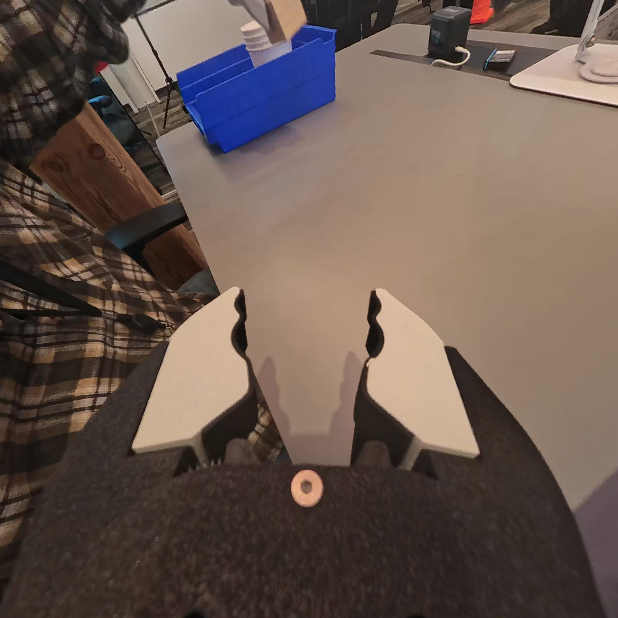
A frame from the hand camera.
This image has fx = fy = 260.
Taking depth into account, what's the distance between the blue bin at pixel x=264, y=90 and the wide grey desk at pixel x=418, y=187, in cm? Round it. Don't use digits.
thirty-six centimetres

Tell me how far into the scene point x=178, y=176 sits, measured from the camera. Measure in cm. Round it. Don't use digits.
fifty-two centimetres

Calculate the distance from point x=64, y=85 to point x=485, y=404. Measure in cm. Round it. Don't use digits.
fifty-two centimetres

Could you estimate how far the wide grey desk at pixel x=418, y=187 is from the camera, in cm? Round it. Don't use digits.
thirty-four centimetres

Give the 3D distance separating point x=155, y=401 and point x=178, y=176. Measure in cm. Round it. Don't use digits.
fifty-eight centimetres

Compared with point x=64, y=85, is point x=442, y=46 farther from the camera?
yes

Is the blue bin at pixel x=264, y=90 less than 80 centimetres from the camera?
yes

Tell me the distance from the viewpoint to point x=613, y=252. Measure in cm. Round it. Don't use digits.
twenty-three centimetres

